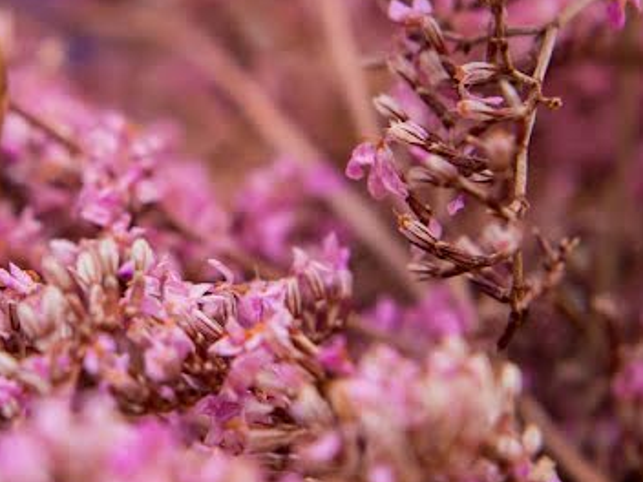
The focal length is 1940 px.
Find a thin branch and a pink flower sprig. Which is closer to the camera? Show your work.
Thin branch: at (256, 117), depth: about 18.3 cm
Pink flower sprig: at (50, 355), depth: about 11.4 cm
Depths: 11.4 < 18.3
Answer: pink flower sprig
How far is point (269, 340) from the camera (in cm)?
11.6
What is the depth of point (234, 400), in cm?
11.8
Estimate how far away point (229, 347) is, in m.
0.116
